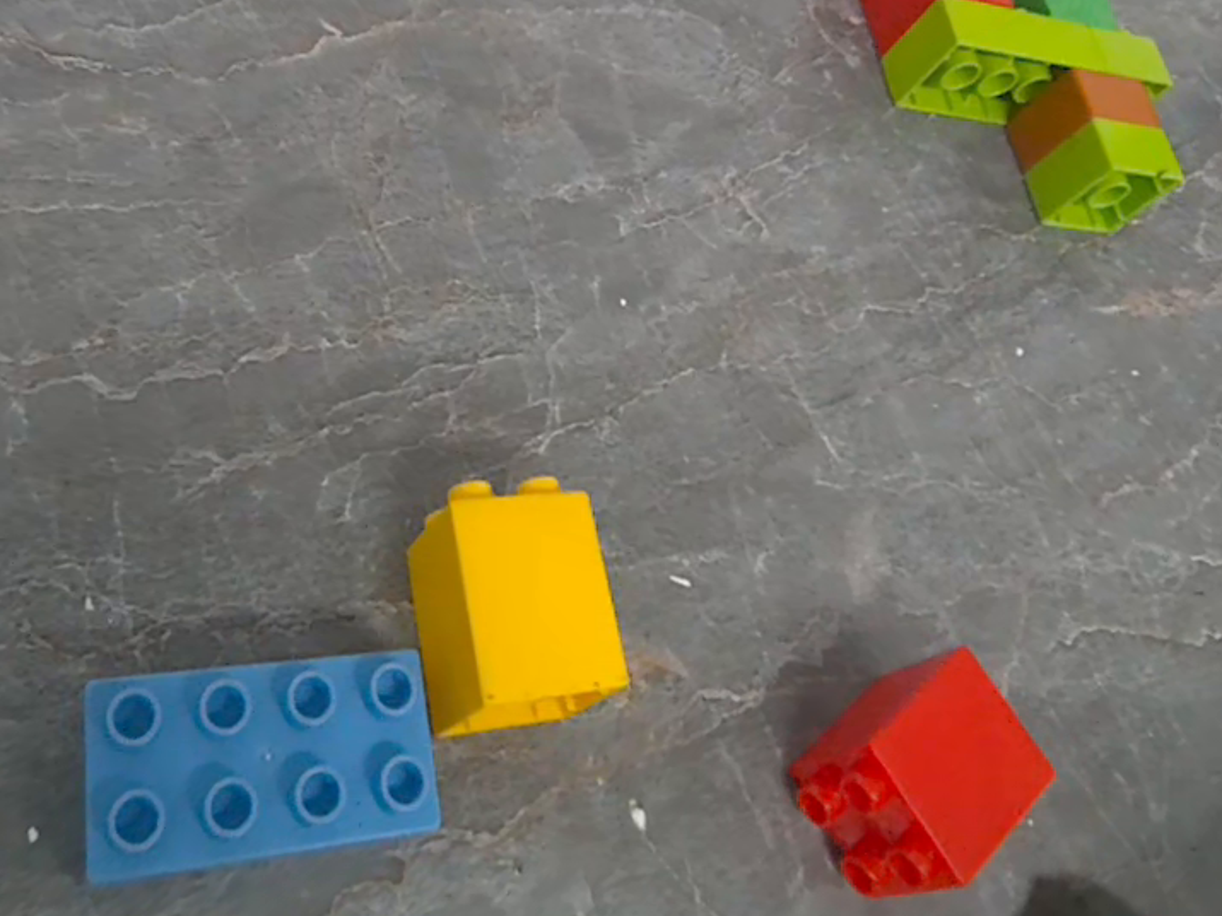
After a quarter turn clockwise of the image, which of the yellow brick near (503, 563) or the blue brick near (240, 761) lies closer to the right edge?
The yellow brick.
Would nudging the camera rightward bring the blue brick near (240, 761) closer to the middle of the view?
No.
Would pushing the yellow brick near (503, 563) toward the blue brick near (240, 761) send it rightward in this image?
No.
